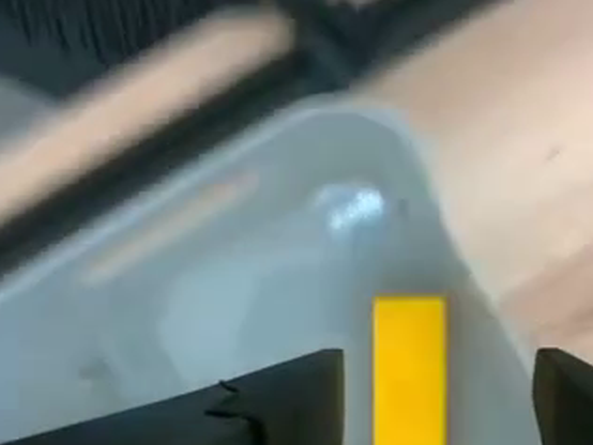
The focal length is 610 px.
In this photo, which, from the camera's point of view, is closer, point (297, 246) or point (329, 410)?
point (329, 410)

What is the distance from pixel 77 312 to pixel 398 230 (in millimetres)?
124

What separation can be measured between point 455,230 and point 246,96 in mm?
92

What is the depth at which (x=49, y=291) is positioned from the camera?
24.1 centimetres

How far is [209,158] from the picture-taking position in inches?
9.15

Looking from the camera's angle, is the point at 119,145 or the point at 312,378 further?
the point at 119,145

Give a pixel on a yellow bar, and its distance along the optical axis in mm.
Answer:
[410, 397], 200 mm

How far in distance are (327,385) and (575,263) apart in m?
0.16

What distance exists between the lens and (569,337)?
0.696ft

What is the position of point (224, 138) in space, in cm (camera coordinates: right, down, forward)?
(-2.5, -3.0, 22.6)

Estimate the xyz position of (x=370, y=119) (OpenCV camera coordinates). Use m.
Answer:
(0.028, -0.038, 0.228)

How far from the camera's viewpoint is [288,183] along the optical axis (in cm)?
23.1

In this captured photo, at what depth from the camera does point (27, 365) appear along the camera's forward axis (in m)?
0.24

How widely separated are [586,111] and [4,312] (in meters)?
0.23

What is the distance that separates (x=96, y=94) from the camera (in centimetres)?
24.2

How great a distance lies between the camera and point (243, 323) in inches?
9.04

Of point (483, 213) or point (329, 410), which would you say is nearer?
point (329, 410)

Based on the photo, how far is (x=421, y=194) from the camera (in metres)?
0.22
